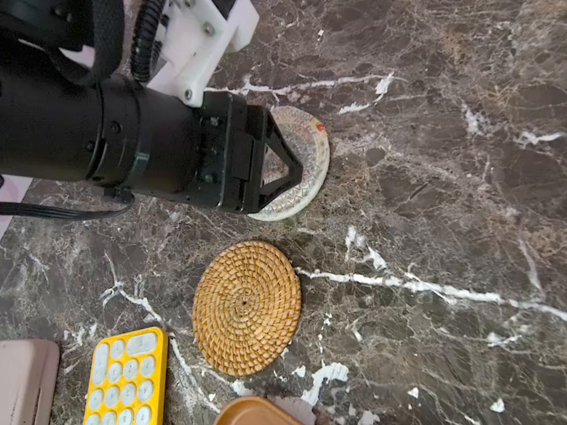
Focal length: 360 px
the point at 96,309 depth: 15.7 inches
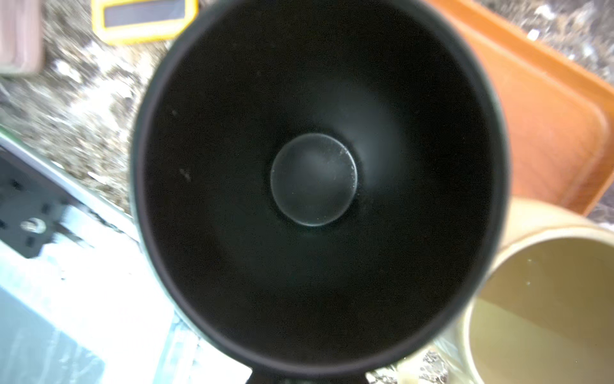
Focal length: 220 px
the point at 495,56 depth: 6.5 inches
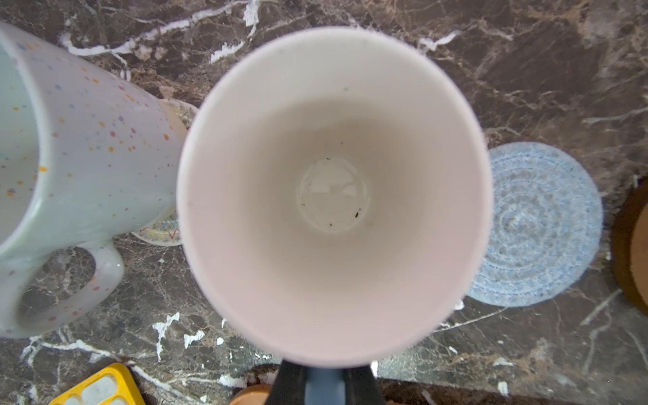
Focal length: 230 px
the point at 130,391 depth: 7.4 inches
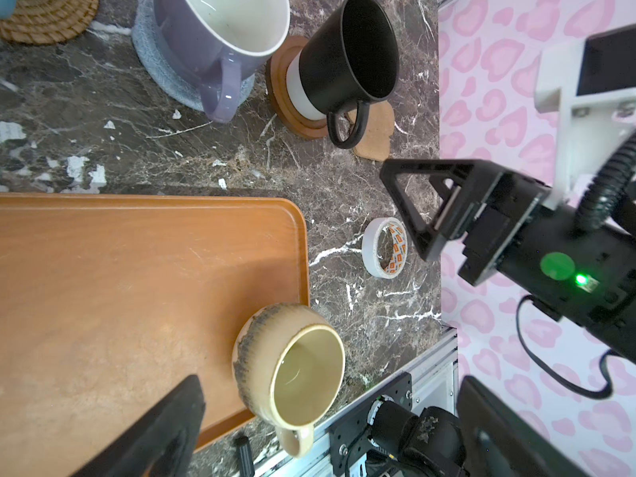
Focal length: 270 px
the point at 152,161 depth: 9.4 inches
